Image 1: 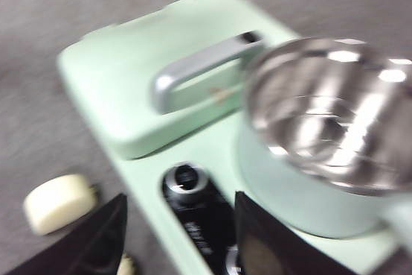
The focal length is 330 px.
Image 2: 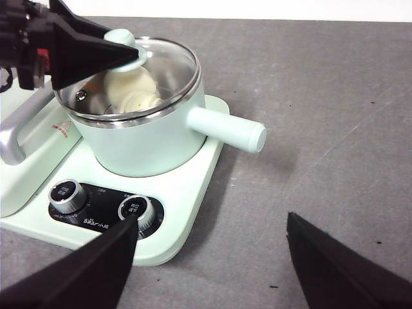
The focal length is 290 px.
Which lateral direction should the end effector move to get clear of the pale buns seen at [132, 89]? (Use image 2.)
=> right
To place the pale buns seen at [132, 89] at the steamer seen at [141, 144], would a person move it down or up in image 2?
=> down
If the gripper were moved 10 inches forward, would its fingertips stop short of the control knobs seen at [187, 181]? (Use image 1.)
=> no
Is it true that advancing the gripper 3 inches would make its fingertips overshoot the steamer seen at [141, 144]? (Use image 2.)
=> no
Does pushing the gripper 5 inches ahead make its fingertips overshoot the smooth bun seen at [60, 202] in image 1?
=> no
